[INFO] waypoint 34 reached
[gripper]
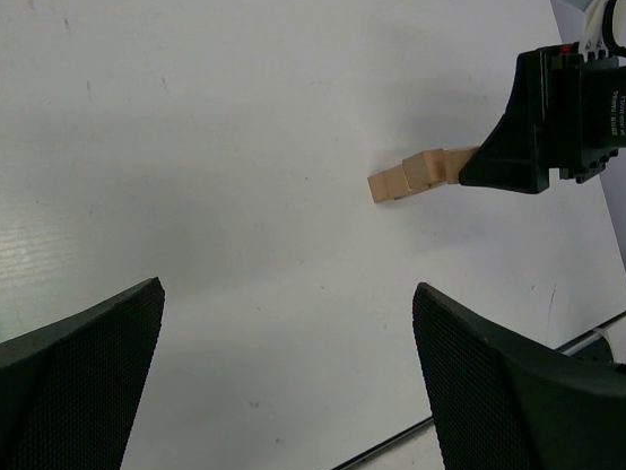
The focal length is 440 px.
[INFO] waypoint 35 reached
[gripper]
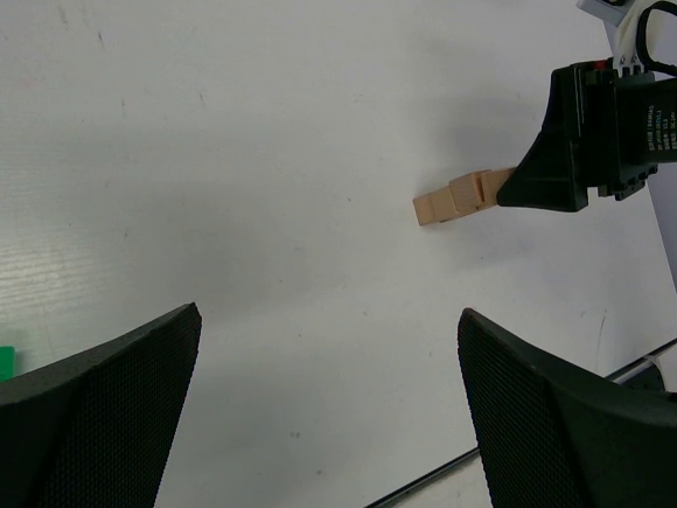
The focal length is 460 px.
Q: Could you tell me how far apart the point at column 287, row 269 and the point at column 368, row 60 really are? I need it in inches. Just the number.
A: 10.0
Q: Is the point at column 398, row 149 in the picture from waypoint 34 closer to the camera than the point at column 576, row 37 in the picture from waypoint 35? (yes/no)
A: yes
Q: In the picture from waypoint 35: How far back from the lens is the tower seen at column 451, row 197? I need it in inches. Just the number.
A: 17.5
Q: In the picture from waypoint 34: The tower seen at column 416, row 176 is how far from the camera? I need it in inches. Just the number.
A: 17.2
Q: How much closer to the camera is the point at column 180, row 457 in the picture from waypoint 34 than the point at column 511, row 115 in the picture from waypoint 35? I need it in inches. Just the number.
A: 10.1
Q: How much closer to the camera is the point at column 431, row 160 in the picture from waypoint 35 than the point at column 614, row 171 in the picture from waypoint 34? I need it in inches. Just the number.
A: 10.7
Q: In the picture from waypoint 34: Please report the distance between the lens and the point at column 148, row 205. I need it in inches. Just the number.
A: 14.5
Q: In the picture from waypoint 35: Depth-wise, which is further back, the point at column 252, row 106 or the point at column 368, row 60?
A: point at column 368, row 60
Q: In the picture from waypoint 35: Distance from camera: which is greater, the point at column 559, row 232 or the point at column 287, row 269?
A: point at column 559, row 232
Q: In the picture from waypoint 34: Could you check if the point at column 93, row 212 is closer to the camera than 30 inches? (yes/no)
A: yes
